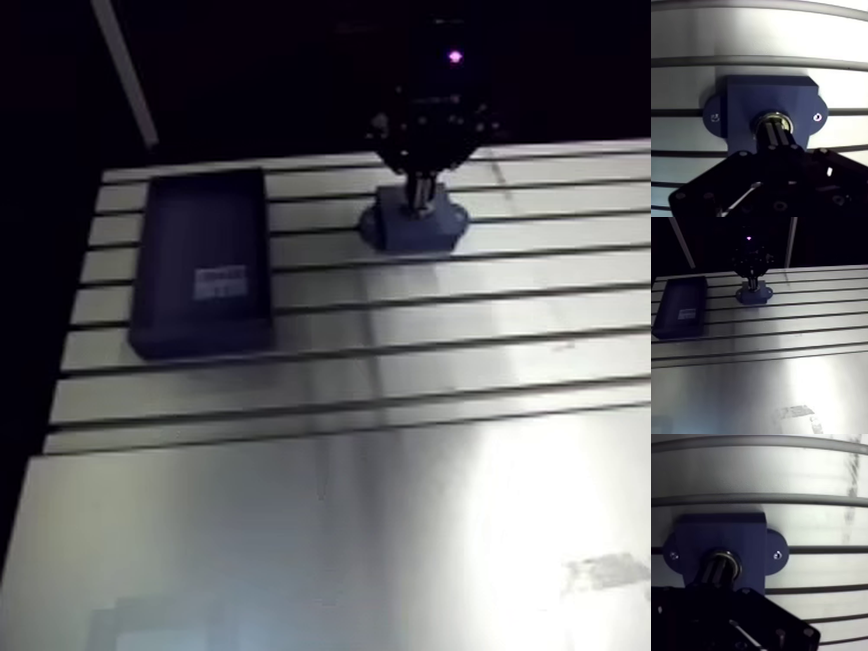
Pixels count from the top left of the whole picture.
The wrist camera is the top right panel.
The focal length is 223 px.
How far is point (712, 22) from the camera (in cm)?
16.9
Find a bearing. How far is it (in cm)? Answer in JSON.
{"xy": [788, 119], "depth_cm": 17.8}
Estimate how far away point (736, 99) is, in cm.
17.6
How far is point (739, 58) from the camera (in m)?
0.189
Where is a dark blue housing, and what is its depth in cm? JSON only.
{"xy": [770, 98], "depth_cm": 17.6}
